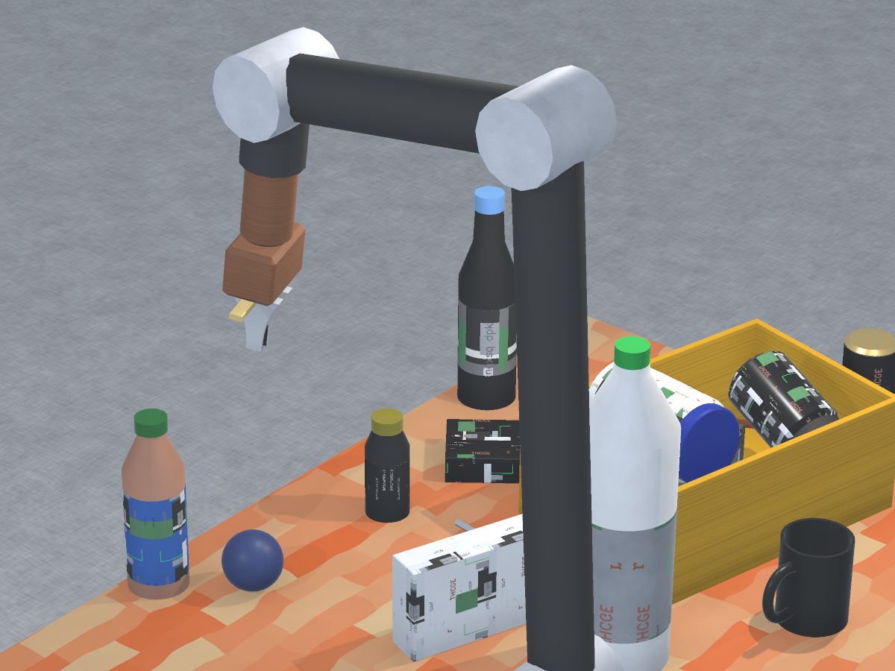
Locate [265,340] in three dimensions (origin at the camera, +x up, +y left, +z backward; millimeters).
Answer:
(-4, 153, -2415)

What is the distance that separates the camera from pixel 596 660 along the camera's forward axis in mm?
2316

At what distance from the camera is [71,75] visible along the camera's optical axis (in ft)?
17.611

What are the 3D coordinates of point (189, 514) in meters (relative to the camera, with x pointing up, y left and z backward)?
(-0.251, 0.360, -4.010)

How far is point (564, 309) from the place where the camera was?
2.150m

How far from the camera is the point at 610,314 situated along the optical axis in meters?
4.545

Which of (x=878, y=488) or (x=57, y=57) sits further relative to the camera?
(x=57, y=57)

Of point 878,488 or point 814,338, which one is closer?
point 878,488

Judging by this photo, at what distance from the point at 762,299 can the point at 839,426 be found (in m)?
1.944

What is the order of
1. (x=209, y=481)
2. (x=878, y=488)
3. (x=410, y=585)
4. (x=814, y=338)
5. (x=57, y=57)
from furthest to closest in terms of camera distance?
1. (x=57, y=57)
2. (x=814, y=338)
3. (x=209, y=481)
4. (x=878, y=488)
5. (x=410, y=585)

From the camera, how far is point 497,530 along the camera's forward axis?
254.5cm

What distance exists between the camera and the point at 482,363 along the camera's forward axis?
9.491 feet

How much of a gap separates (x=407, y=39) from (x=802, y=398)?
9.639ft

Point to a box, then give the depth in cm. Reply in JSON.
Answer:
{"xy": [459, 589], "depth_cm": 251.7}

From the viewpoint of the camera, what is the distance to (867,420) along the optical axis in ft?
8.801

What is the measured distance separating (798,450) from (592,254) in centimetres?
210.9

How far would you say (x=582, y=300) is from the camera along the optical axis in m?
2.159

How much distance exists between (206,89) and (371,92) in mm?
3162
